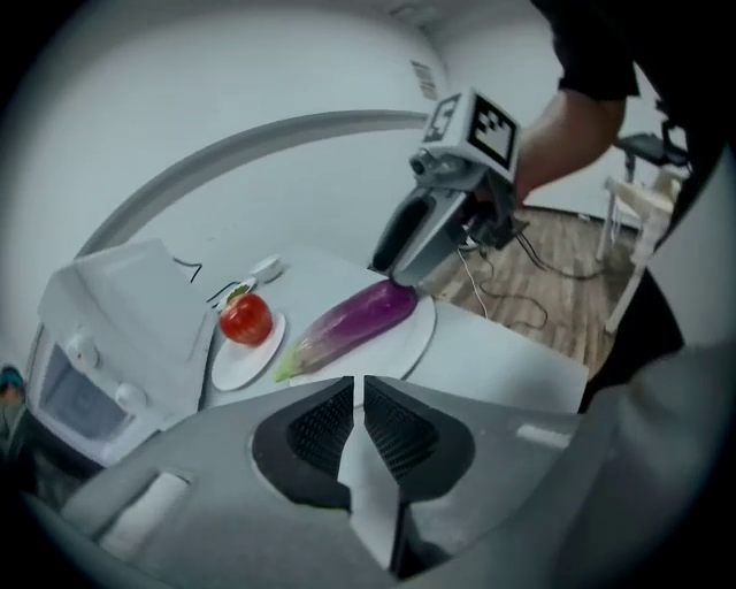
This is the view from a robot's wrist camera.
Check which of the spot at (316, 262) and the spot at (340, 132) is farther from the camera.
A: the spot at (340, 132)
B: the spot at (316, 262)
A
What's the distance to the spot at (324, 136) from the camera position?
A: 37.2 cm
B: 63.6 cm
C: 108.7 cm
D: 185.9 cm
C
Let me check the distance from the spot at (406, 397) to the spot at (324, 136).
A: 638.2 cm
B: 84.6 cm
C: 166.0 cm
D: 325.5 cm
C
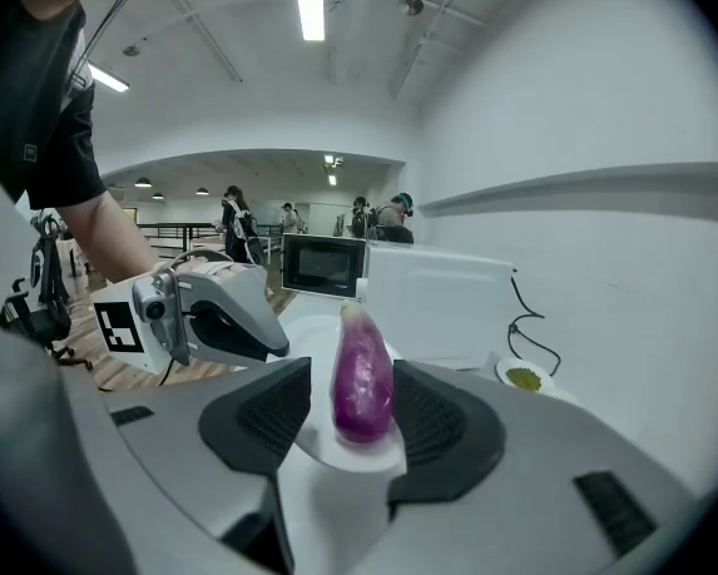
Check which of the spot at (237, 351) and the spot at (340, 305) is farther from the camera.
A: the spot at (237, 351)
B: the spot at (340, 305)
B
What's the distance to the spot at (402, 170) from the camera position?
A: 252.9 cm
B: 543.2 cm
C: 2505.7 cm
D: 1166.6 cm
A
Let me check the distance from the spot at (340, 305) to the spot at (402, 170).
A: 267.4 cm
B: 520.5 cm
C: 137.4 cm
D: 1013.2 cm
A
